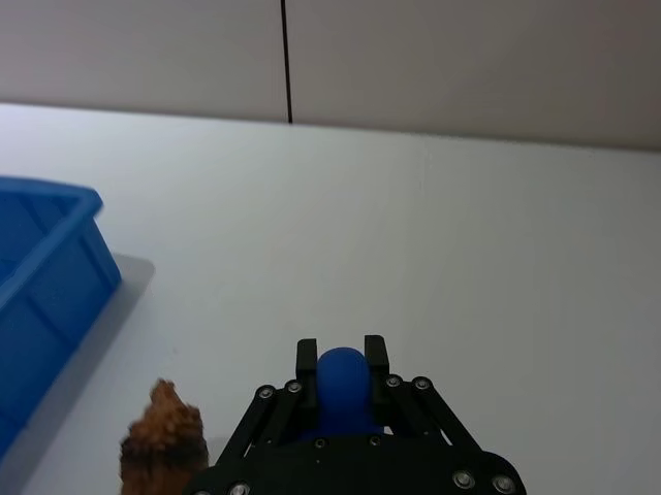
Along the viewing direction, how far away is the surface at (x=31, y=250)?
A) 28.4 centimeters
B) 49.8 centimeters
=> A
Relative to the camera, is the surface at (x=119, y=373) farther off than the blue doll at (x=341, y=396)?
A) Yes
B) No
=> A
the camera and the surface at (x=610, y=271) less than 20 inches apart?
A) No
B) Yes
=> B
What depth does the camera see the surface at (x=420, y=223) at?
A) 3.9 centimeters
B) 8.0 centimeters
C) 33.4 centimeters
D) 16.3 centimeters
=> C
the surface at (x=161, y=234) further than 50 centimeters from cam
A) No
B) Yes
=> A
